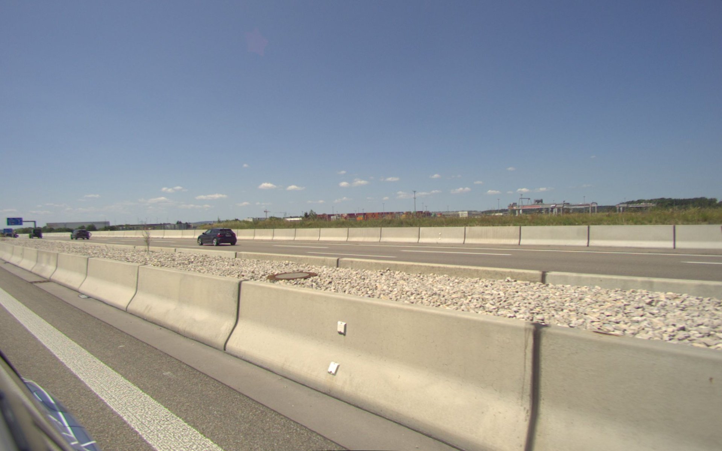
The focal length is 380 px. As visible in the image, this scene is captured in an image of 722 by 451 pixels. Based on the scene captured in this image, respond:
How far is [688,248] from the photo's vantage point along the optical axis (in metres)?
17.2

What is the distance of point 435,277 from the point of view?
5.24m

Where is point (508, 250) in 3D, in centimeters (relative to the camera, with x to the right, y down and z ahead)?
(813, 134, 1986)

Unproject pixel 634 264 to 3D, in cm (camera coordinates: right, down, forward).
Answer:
(921, 128, 1238)

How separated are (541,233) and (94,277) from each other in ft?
69.2

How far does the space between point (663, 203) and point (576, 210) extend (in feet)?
14.3

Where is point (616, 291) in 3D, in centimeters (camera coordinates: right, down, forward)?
(266, 67, 384)

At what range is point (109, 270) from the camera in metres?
8.04

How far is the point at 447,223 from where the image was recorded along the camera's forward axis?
29323 mm

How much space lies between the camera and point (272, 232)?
1526 inches

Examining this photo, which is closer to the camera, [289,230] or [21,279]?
[21,279]

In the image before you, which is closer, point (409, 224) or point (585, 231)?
point (585, 231)

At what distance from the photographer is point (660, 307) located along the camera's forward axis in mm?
3052

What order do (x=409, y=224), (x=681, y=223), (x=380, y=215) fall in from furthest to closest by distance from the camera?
(x=380, y=215), (x=409, y=224), (x=681, y=223)

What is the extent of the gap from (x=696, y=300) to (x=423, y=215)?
2852 cm

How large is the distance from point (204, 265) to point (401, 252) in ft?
42.5

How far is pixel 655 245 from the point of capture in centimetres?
1801

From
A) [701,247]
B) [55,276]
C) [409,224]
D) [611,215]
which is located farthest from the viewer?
[409,224]

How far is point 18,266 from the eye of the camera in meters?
15.7

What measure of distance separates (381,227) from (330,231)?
575 centimetres

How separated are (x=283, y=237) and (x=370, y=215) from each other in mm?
9071

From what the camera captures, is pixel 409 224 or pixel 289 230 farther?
pixel 289 230

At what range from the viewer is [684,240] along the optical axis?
17404mm
